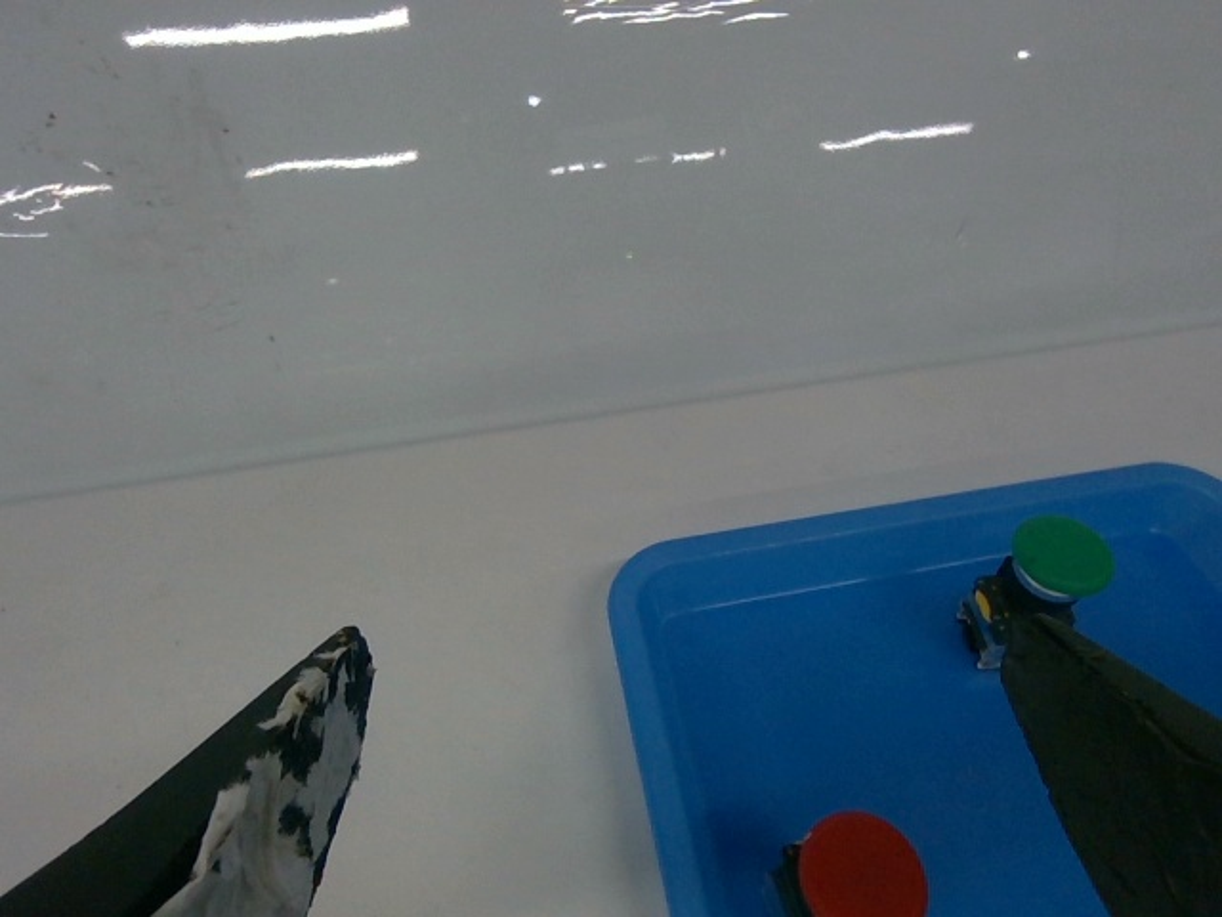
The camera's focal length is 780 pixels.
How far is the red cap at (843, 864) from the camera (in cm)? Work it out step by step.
Real size ~ 3.7 cm
Opposite edges: (799, 864), (921, 864)
Apparent size = 921 - 799 = 122 px
Depth = focal length * real size / apparent size = 780 * 3.7 / 122 = 23.7 cm
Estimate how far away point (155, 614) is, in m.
0.384
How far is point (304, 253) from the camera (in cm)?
41.3
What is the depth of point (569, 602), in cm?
38.4
